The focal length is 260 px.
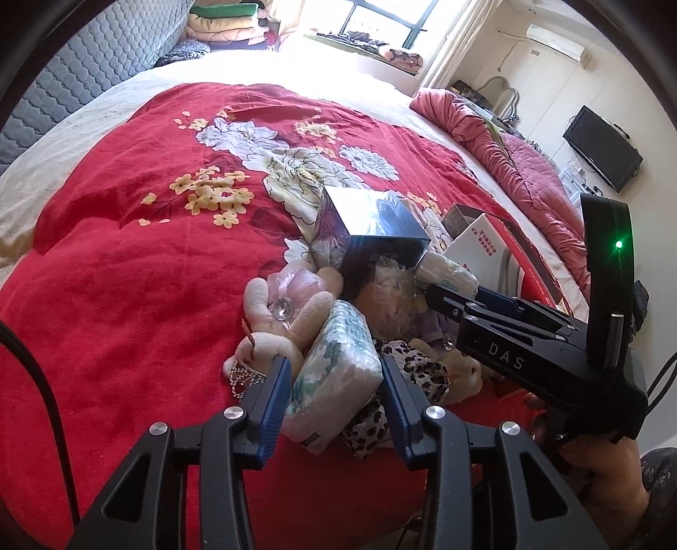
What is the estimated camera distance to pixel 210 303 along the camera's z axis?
171 millimetres

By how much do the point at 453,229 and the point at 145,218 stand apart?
39.4 cm

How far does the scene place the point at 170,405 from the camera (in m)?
0.12

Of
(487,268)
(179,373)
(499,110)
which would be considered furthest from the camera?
(499,110)

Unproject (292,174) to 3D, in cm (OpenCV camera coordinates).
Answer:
(-5.3, -14.9, 29.0)

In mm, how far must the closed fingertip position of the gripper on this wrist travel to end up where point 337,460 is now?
69

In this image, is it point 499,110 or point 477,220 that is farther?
point 499,110

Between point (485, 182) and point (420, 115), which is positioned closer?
point (485, 182)

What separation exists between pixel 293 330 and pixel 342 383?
0.07 meters

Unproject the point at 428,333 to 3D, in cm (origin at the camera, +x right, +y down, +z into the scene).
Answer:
(7.3, 2.9, 19.4)

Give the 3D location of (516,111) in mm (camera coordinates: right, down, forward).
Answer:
(2054, -2098, 1843)

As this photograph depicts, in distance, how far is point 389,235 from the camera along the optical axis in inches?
7.32

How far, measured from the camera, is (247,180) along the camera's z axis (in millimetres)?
252

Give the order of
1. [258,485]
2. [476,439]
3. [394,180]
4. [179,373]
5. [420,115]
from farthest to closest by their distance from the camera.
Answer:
[420,115]
[394,180]
[179,373]
[258,485]
[476,439]

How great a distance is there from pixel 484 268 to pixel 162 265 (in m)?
0.29

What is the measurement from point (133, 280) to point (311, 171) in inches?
10.06

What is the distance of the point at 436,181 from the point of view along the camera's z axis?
0.46 meters

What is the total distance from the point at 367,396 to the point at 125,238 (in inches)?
8.64

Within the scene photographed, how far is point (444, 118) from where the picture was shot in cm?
88.7

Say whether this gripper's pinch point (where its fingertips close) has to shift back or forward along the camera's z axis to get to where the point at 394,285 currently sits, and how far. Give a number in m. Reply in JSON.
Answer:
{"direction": "forward", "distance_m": 0.056}

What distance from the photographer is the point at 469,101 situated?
2.08 m

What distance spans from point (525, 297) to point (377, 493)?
0.682 feet

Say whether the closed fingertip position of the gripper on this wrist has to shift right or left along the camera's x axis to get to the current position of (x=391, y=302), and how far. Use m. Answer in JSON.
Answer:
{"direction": "right", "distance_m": 0.040}

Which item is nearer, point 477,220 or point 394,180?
point 477,220

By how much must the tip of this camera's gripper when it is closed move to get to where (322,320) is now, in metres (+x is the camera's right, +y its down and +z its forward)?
(-0.008, -0.020, 0.029)

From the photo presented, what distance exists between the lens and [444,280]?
0.19 metres

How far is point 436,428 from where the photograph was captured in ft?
0.22
